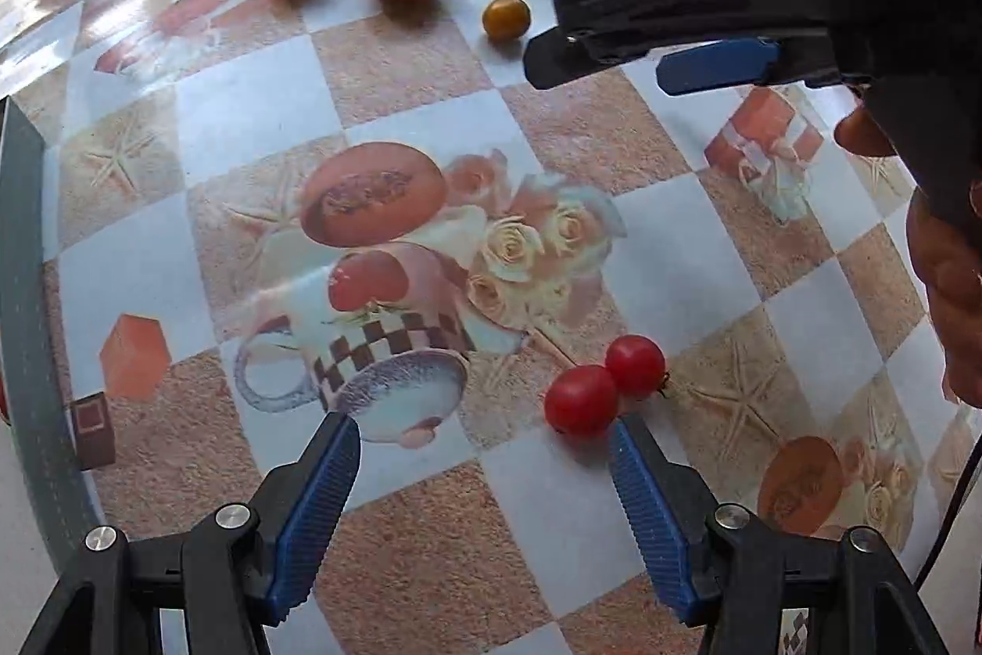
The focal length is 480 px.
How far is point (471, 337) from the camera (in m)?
0.154
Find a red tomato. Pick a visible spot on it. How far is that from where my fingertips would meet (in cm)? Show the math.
Where the fingertips would meet: pixel (482, 421), depth: about 13.1 cm
Red tomato: pixel (632, 359), depth: about 14.4 cm
Forward = object depth - fingertip depth = 14.4 - 13.1 = 1.3 cm
Right of the fingertips: about 4.7 cm
Down from the fingertips: about -1.5 cm
Distance = sqrt(forward^2 + right^2 + down^2) = sqrt(1.3^2 + 4.7^2 + (-1.5)^2) = 5.1 cm
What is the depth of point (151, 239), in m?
0.147
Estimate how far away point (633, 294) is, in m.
0.168
